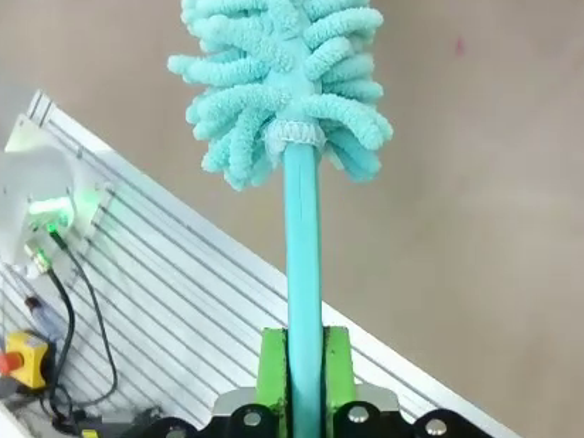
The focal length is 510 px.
<question>Which of these is closer to the viewer: the surface at x=444, y=255 or the handle seen at x=304, y=268?</question>
<answer>the handle seen at x=304, y=268</answer>
<question>If you stretched a string from the handle seen at x=304, y=268 straight to the surface at x=57, y=411, how long would it be (inches)? No need to be exact. Write numbers in words.</question>
<answer>thirty-three inches</answer>
<question>Measure how far the surface at x=580, y=71 and the surface at x=519, y=19 are from each other. (in inches) No need to be exact. Write numbers in words.</question>
<answer>three inches</answer>
<question>Compared with the surface at x=121, y=418, is the surface at x=580, y=71 closer to the camera? Write 1 for yes and 0 for no.</question>
<answer>1</answer>
<question>How much extra distance from the camera does the surface at x=57, y=411 have compared with the surface at x=376, y=231 (inches)? No need to be exact. Write numbers in words.</question>
<answer>twelve inches</answer>
